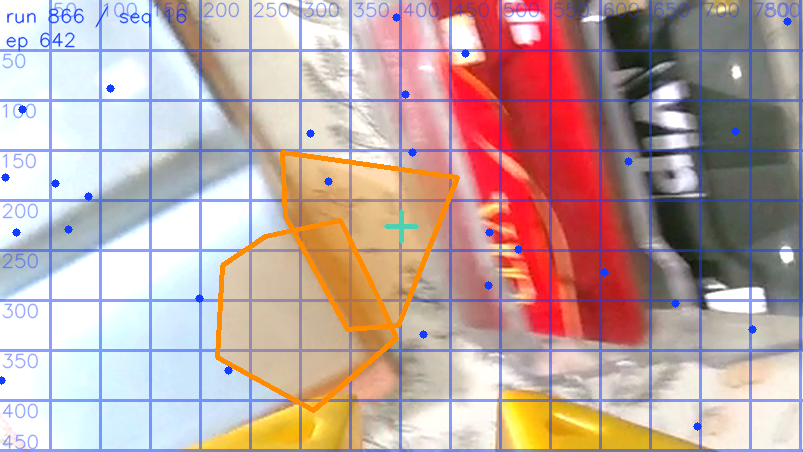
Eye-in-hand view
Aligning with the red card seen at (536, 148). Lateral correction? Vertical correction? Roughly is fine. 24 mm right; 7 mm up
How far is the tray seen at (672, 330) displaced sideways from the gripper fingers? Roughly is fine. 52 mm right
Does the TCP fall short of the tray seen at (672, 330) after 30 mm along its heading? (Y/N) Y
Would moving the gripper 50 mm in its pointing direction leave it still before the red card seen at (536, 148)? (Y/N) Y
